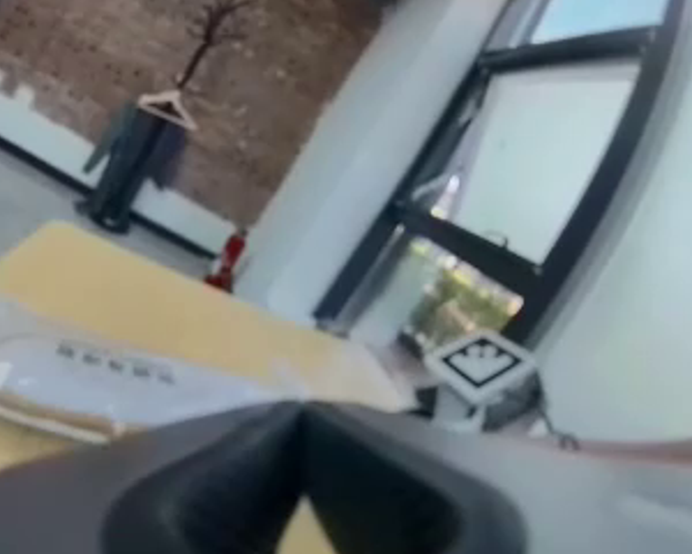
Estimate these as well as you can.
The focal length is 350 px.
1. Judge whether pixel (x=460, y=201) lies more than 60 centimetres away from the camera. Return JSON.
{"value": true}
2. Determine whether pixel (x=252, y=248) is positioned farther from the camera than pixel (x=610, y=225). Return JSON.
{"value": true}
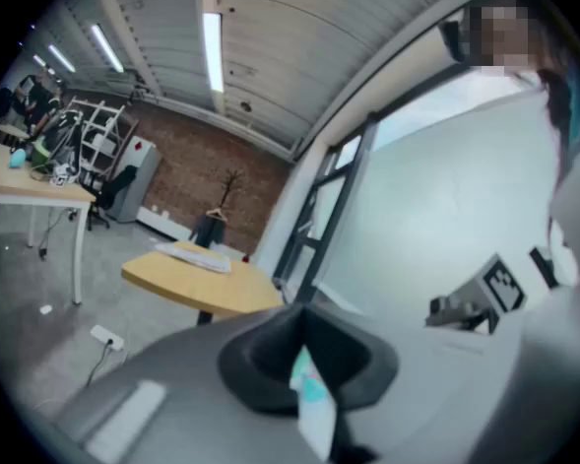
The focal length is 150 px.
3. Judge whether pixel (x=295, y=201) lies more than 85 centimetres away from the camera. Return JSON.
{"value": true}
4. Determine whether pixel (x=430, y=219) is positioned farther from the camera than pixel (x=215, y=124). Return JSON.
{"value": false}
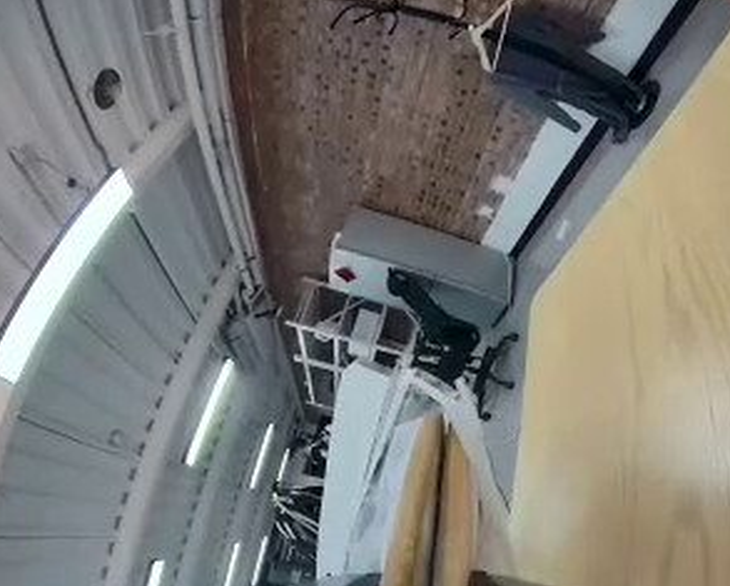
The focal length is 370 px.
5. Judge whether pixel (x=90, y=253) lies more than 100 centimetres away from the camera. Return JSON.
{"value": true}
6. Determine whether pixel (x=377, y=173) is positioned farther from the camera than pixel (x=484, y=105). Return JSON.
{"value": true}
